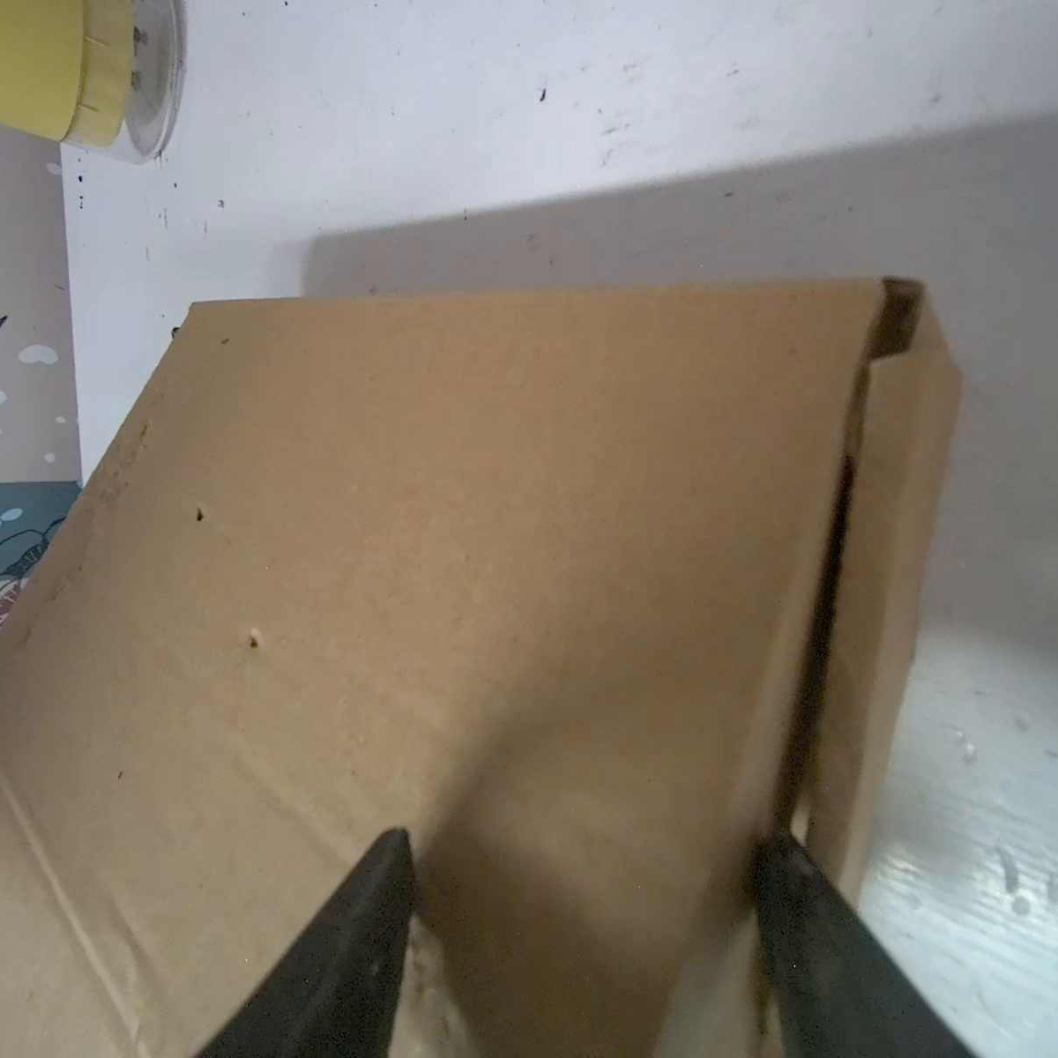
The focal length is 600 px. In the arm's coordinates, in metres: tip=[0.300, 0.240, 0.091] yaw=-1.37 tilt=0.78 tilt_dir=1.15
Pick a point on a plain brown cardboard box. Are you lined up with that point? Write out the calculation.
Plain brown cardboard box: pixel (452, 553)
Going straight down, the gripper lands at: (581, 860)
Error right in the picture ≈ -0.035 m
Error up in the picture ≈ 0.043 m
Picture right, in the arm's axes = (cos(yaw), sin(yaw)) = (cos(-1.37), sin(-1.37)) = (0.199, -0.980)
Picture up, in the arm's axes = (-sin(yaw), cos(yaw)) = (0.980, 0.199)
Move = error right × picture right + error up × picture up = -0.035 × (0.199, -0.980) + 0.043 × (0.980, 0.199) = (0.035, 0.043) m
New position = tip + move = (0.300, 0.240) + (0.035, 0.043) = (0.335, 0.283) m
Distance to move = √(0.035² + 0.043²) = 0.055 m
Lined up (within 0.02 m)? 0.055 ≥ 0.02, so no
